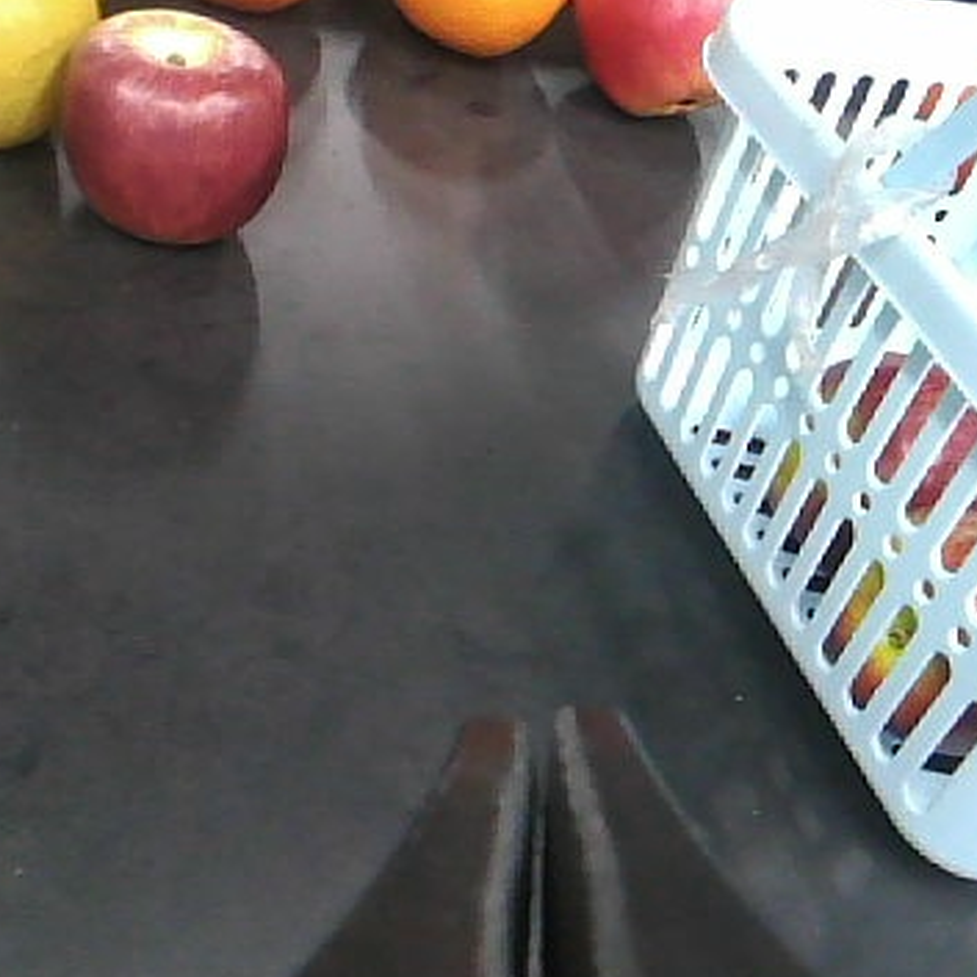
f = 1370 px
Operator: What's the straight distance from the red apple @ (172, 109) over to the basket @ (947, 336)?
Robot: 27.4 cm
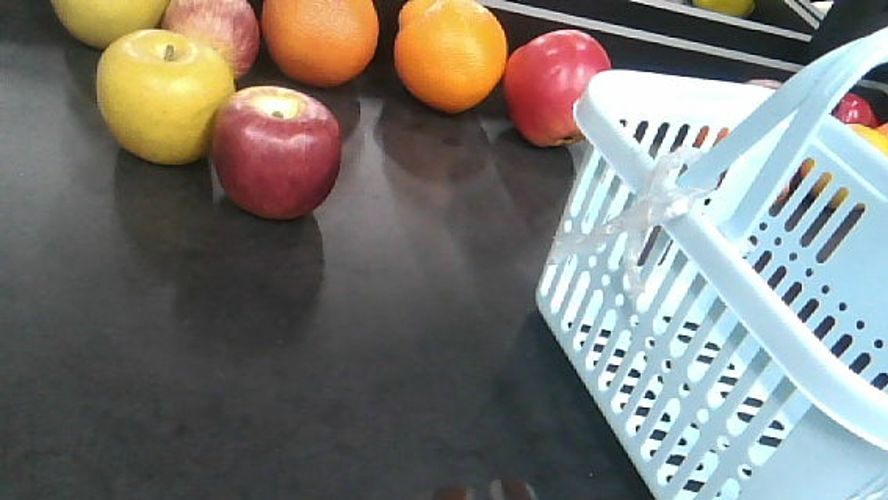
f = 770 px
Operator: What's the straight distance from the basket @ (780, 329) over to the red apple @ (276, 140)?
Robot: 31.1 cm
